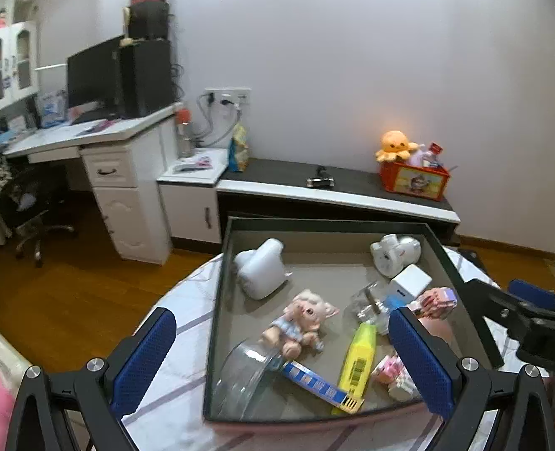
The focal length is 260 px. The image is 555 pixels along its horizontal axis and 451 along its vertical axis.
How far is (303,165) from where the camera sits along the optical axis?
134.5 centimetres

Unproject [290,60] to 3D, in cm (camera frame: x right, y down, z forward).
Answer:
(6.1, -80.0, 106.9)

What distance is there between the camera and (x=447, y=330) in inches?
7.72

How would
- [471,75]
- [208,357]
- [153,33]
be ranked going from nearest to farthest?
[208,357] < [153,33] < [471,75]

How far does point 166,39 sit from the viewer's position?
956mm

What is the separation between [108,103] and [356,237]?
1551 mm

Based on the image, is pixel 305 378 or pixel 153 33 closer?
pixel 305 378

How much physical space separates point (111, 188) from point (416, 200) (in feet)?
4.71

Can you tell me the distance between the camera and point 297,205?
1.12 meters

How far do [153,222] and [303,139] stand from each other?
86.6cm

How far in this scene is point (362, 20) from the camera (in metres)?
0.88

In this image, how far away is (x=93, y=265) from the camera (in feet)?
3.95

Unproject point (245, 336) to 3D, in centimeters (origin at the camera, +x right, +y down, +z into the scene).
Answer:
(-3.3, 11.4, 24.6)

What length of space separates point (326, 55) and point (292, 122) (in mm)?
400

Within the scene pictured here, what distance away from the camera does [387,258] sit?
1.014ft

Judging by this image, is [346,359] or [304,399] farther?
[346,359]

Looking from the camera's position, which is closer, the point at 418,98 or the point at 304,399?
the point at 304,399

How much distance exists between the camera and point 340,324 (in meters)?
0.26

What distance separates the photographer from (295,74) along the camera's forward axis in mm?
1108

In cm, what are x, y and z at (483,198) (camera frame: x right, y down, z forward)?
(134.6, -19.1, 128.8)

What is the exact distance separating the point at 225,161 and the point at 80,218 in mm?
1291

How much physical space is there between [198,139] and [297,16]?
0.86m

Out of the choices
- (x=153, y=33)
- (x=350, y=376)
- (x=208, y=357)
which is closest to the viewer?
(x=208, y=357)
